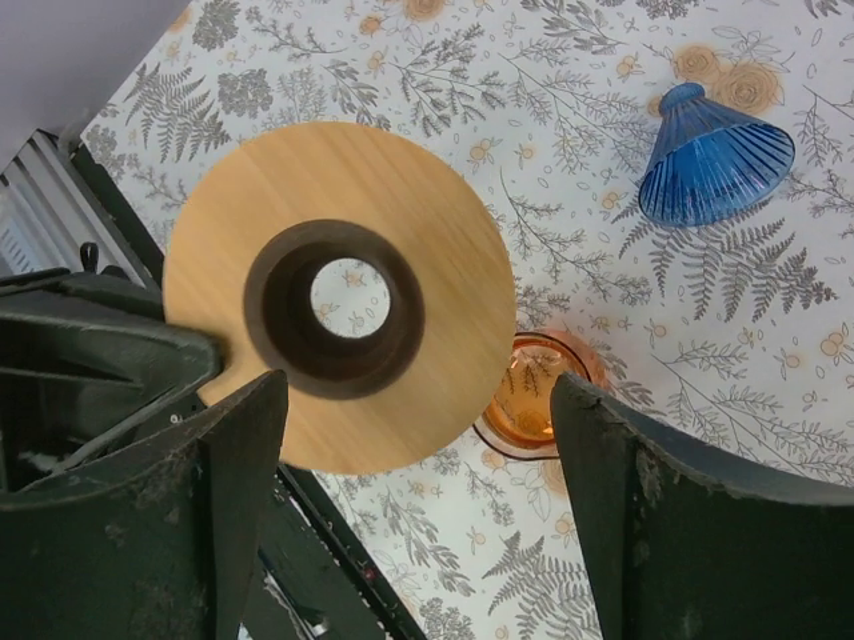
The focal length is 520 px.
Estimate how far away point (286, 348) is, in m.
0.183
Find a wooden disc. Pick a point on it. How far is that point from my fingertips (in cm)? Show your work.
Where the fingertips would meet: pixel (417, 383), depth: about 14.9 cm
Wooden disc: pixel (300, 186), depth: about 16.1 cm
Ahead = object depth - fingertip depth = 16.1 - 14.9 = 1.2 cm
Right of the fingertips: about -3.6 cm
Down from the fingertips: about -6.0 cm
Total distance = sqrt(ahead^2 + right^2 + down^2) = sqrt(1.2^2 + (-3.6)^2 + (-6.0)^2) = 7.1 cm
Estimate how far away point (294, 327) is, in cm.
18.8
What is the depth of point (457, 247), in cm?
16.1
